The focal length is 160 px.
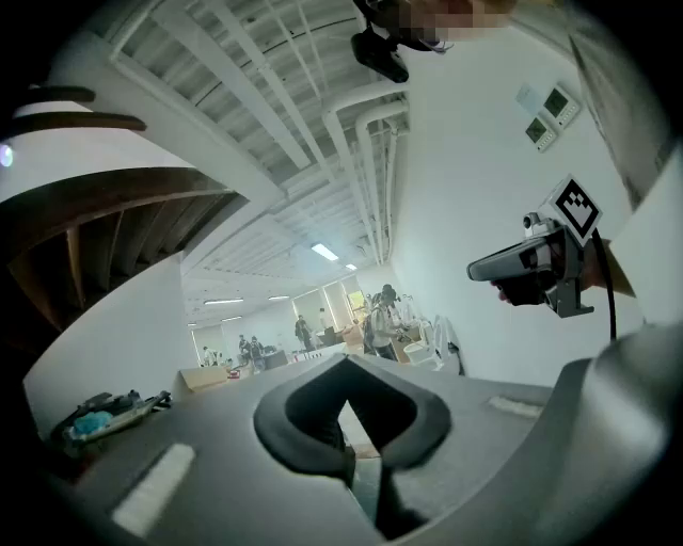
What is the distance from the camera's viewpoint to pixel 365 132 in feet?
2.728

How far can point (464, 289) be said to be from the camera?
1.120m

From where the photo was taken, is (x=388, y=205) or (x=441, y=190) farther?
(x=388, y=205)

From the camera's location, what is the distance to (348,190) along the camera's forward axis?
6.271 ft

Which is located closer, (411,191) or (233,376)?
(233,376)

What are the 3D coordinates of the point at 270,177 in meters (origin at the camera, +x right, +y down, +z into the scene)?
(-0.588, -0.795, 1.120)

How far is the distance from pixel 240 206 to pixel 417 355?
10.052ft

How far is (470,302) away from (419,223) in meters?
0.919

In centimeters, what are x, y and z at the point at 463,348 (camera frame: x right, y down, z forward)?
(133.0, 80.6, 144.2)

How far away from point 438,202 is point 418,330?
2.519m

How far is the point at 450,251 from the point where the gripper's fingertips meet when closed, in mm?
1349

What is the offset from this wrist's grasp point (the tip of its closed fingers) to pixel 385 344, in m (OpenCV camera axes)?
(0.538, 0.841, 1.821)

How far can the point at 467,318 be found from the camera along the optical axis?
47.00 inches

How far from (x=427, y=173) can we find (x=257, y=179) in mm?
1232

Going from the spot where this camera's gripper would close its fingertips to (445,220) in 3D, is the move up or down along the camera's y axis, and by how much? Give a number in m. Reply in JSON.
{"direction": "up", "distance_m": 0.454}

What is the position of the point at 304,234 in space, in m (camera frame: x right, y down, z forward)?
(-0.644, -0.694, 2.602)

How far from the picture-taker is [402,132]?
0.827 m

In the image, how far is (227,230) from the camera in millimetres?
1418

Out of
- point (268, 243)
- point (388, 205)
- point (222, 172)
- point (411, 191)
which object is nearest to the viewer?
point (222, 172)

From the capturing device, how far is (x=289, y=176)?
1.184m

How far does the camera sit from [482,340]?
1000 millimetres

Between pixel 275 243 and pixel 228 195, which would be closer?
pixel 228 195

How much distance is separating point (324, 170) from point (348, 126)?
358 mm

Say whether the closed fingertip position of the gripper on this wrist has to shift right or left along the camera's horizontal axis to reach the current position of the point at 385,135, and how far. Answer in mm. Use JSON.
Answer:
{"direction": "right", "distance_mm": 332}

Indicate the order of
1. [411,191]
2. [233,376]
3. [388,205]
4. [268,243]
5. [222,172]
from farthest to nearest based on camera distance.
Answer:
1. [268,243]
2. [388,205]
3. [411,191]
4. [233,376]
5. [222,172]

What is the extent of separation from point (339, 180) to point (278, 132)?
1.086m

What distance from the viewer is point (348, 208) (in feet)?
7.657
